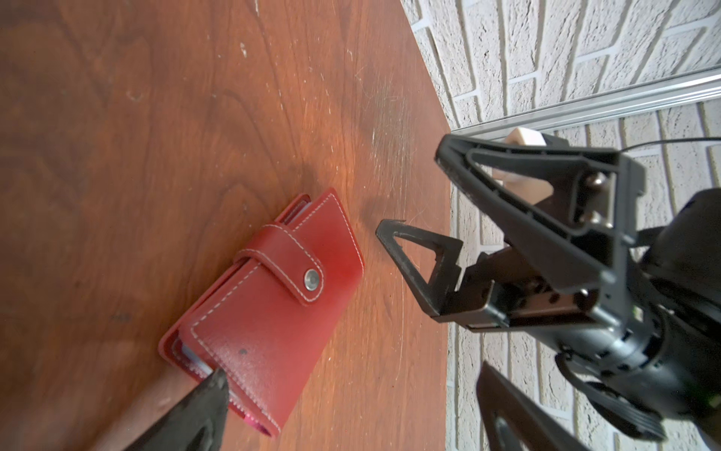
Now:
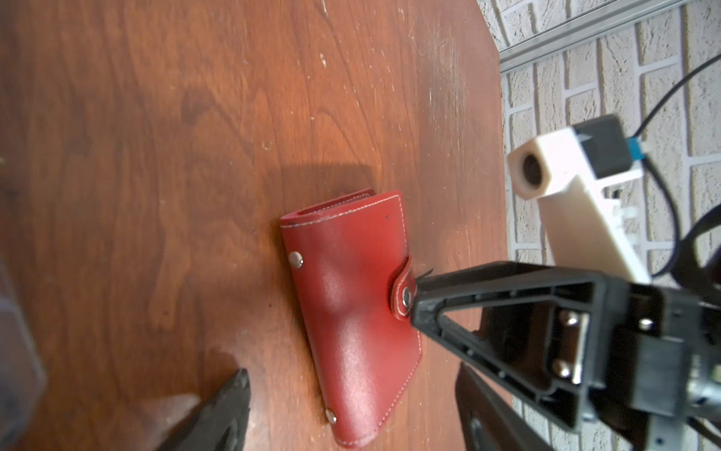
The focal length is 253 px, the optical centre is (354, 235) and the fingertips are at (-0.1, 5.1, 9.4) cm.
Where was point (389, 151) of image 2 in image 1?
[315, 166]
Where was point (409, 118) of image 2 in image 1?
[345, 145]
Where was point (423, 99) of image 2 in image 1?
[365, 135]
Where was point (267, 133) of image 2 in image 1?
[140, 84]
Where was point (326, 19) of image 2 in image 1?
[256, 17]
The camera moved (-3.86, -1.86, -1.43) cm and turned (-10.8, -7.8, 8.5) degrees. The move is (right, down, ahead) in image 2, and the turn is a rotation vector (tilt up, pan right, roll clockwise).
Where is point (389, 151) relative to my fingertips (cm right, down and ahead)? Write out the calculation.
In image 1: (315, 166)
Lens distortion: small
Corrected for the turn = (315, 166) rotated by (10.8, 7.8, -8.5) degrees = (334, 117)
Parallax in x = 334 - 389 = -55 px
Pixels from centre = 334 - 354 = -20 px
Depth = (focal length · move right - pixels from centre · move ahead) / parallax = (253 · (-3.86) - (-20) · (-1.43)) / (-55) = (-976.58 - 28.6) / (-55) = -1005.18 / (-55) = 18.3 cm
Right of the camera ≈ 2.6 cm
Down from the camera ≈ -5.7 cm
Offset = (right, down, depth) - fingertips = (2.6, -5.7, 18.3) - (-0.1, 5.1, 9.4) = (2.7, -10.8, 8.9) cm
Would the fingertips close on that exact spot? no
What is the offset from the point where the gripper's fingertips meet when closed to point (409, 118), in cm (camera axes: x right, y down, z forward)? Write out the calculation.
In image 1: (345, 145)
Lens distortion: small
Corrected for the turn = (345, 145) rotated by (10.8, 7.8, -8.5) degrees = (362, 87)
Parallax in x = 362 - 409 = -47 px
Pixels from centre = 362 - 354 = 8 px
Depth = (focal length · move right - pixels from centre · move ahead) / parallax = (253 · (-3.86) - 8 · (-1.43)) / (-47) = (-976.58 - (-11.44)) / (-47) = -965.14 / (-47) = 20.5 cm
Right of the camera ≈ 4.6 cm
Down from the camera ≈ -8.9 cm
Offset = (right, down, depth) - fingertips = (4.6, -8.9, 20.5) - (-0.1, 5.1, 9.4) = (4.7, -14.0, 11.1) cm
Would the fingertips close on that exact spot? no
